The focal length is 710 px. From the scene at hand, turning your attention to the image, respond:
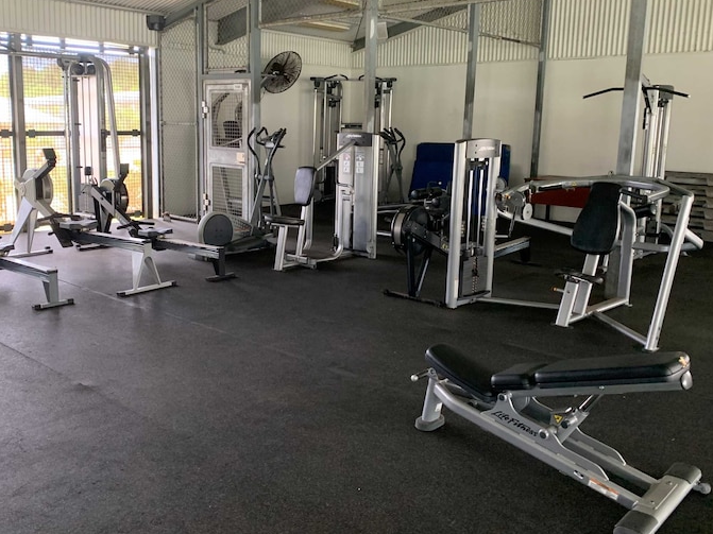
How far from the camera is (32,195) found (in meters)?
6.37

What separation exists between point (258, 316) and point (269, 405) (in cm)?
166

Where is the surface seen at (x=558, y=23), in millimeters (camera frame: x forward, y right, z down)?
(9829, 2757, -3333)

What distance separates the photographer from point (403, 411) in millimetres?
3506

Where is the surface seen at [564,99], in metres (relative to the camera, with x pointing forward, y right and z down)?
(9.92, 2.87, -2.32)

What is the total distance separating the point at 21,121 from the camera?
26.8 ft

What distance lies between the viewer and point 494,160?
17.9 ft

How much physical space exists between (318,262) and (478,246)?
1853mm

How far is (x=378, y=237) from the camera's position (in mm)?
8699

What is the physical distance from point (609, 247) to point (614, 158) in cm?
525

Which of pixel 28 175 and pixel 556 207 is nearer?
pixel 28 175

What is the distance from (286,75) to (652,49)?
466 centimetres

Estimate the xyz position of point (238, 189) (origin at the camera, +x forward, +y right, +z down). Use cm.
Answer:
(853, -144, -94)

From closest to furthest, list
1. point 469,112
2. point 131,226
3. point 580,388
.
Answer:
1. point 580,388
2. point 131,226
3. point 469,112

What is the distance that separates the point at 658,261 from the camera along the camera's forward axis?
769cm

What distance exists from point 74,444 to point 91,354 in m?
1.25

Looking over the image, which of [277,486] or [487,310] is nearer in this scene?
[277,486]

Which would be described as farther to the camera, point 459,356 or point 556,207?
point 556,207

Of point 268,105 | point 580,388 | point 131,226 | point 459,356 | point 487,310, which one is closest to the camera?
point 580,388

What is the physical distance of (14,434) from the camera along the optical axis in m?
3.08

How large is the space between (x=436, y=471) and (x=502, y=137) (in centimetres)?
848

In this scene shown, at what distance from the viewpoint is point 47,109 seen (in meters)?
8.43

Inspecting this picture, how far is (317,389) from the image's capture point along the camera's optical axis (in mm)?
3758
